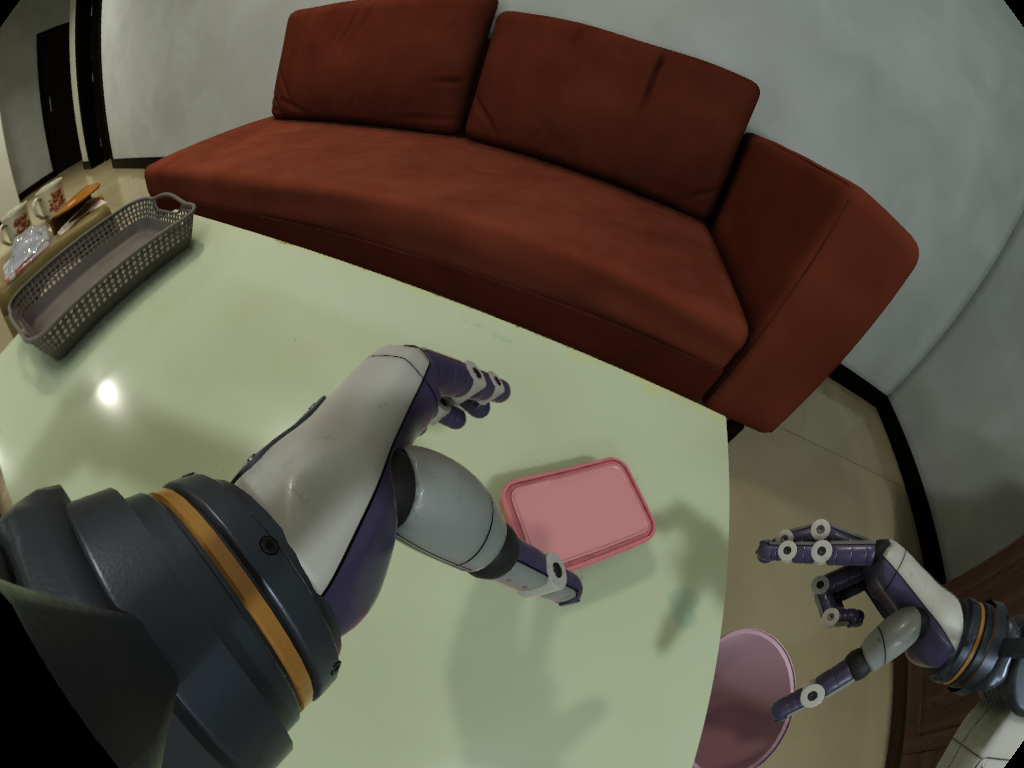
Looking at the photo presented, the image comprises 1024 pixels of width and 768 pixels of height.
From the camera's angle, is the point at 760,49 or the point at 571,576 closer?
the point at 571,576

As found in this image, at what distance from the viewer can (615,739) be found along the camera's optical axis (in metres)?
0.20

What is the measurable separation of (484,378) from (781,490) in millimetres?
1108

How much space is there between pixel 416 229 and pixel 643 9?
1.08 m

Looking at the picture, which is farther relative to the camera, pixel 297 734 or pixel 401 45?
pixel 401 45

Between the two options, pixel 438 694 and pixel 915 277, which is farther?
pixel 915 277

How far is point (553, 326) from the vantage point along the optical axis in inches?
30.22

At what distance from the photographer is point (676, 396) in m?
0.49

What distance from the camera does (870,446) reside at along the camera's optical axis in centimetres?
114.4

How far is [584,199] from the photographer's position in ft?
2.87

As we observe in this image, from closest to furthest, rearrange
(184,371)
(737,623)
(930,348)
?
(184,371) < (737,623) < (930,348)

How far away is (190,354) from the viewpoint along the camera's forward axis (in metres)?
0.35

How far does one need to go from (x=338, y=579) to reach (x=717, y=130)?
1274 mm

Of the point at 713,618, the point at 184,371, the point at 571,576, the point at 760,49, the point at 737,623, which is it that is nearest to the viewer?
the point at 571,576

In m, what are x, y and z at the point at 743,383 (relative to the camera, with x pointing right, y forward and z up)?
(0.501, 0.709, 0.001)

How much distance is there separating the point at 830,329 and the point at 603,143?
31.20 inches

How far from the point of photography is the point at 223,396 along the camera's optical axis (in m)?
0.33

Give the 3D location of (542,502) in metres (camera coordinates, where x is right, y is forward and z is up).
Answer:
(0.025, 0.296, -0.097)

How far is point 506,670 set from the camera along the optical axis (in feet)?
0.78

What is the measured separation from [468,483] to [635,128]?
114.1 centimetres

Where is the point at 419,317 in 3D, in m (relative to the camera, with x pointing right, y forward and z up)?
(-0.121, 0.479, 0.087)

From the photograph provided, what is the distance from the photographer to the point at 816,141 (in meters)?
0.81

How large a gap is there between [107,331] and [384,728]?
0.64m
